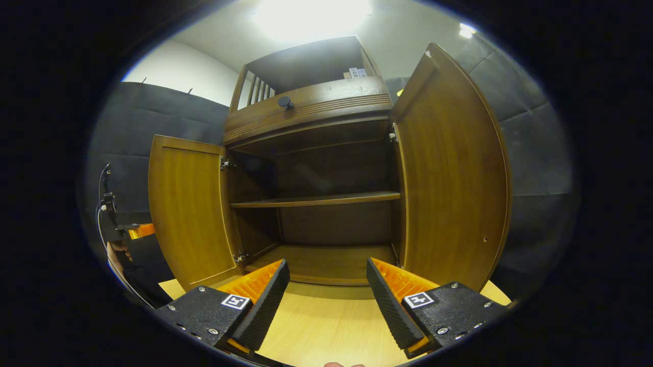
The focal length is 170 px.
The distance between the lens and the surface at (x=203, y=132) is 41 inches.
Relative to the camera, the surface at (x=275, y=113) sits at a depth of 16 inches.
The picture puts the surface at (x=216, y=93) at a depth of 45 inches.
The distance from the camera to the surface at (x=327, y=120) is 14 inches.
